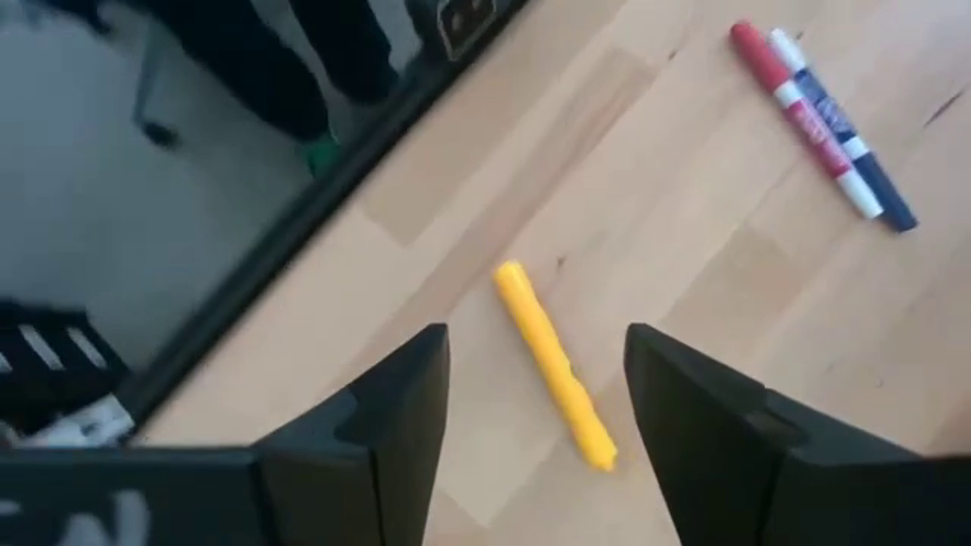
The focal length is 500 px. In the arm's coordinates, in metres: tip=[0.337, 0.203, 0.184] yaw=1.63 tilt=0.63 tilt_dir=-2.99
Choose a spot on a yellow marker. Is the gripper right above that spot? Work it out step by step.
Yellow marker: pixel (571, 396)
Where the gripper would land: (521, 384)
Error right in the image ≈ 0.025 m
Error up in the image ≈ -0.006 m
Image right, in the arm's axes = (cos(yaw), sin(yaw)) = (cos(1.63), sin(1.63)) = (-0.059, 0.998)
Image up, in the arm's axes = (-sin(yaw), cos(yaw)) = (-0.998, -0.059)
Move = error right × image right + error up × image up = 0.025 × (-0.059, 0.998) + (-0.006) × (-0.998, -0.059) = (0.005, 0.025) m
Target = tip + move = (0.337, 0.203) + (0.005, 0.025) = (0.342, 0.228) m
Distance to move = √(0.005² + 0.025²) = 0.025 m
Lined up (within 0.02 m)? 0.025 ≥ 0.02, so no
